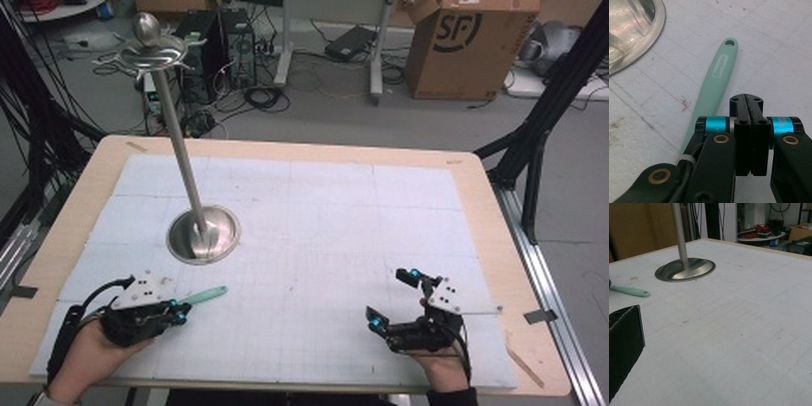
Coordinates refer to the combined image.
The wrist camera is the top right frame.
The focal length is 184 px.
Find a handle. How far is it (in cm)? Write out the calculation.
Location: (718, 79)
Opposite edges: (699, 92), (720, 100)
Size in the image = √((720 − 699)² + (100 − 92)²) = 22 px
Real size ≈ 1.7 cm
Depth = focal length × real size ÷ size in the image = 184 × 1.7 ÷ 22 = 14.2 cm
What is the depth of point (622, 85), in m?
0.14
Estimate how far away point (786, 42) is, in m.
0.16
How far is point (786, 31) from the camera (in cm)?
17.2
